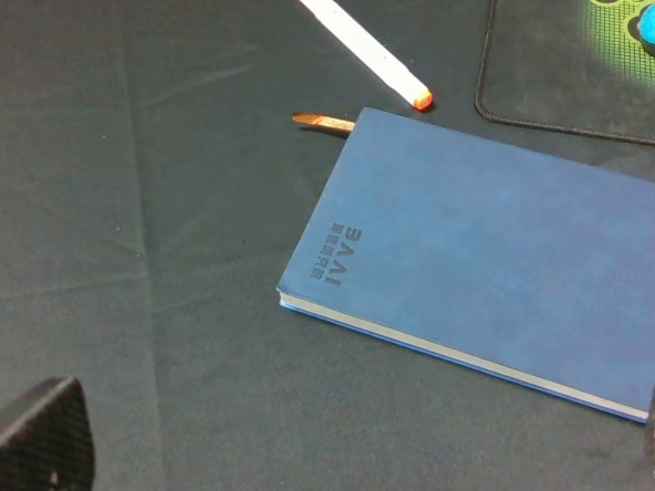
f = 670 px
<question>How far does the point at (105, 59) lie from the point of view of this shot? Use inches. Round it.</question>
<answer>20 in</answer>
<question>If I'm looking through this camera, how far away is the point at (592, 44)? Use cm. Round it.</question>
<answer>50 cm</answer>
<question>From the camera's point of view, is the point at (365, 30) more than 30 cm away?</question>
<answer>Yes</answer>
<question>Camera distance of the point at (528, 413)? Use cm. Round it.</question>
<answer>35 cm</answer>
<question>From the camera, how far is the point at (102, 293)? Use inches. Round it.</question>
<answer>16 in</answer>
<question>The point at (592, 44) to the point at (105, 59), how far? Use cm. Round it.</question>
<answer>36 cm</answer>
